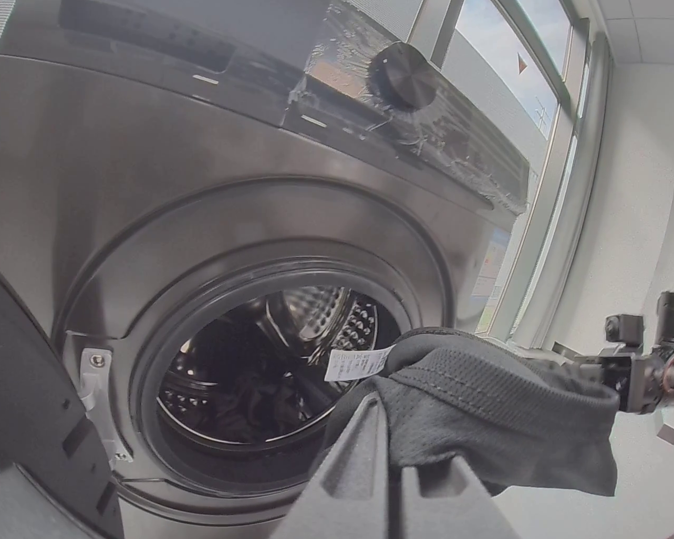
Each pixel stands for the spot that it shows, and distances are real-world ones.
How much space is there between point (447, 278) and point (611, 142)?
248.8 centimetres

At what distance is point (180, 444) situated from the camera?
26.9 cm

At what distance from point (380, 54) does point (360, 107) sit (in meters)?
0.051

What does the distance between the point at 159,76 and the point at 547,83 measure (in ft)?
7.580

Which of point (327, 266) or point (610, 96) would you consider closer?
point (327, 266)

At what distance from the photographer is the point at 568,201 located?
5.179 ft

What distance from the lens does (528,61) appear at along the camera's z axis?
1.139 m

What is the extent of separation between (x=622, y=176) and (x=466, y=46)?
1.739m

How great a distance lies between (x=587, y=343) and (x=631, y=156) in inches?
62.35

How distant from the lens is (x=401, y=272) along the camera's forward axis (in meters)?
0.292

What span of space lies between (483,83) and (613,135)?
5.055ft

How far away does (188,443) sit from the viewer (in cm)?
29.1

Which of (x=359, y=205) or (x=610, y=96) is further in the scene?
(x=610, y=96)

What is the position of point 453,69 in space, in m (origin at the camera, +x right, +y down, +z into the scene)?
(0.449, -0.830, 0.881)

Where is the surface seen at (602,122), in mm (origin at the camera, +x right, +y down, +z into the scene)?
(2105, -1193, 1354)

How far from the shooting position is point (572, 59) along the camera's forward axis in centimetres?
128.8

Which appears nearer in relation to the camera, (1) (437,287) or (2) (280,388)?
(1) (437,287)

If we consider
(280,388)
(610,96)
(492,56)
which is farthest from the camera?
(610,96)

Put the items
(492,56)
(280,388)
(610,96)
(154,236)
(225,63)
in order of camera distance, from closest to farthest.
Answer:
(225,63)
(154,236)
(280,388)
(492,56)
(610,96)

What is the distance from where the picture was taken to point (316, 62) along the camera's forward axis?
0.519ft

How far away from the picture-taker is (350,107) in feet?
0.602

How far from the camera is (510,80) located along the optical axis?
3.669 feet

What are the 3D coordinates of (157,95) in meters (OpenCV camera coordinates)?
(-0.112, -0.099, 0.132)
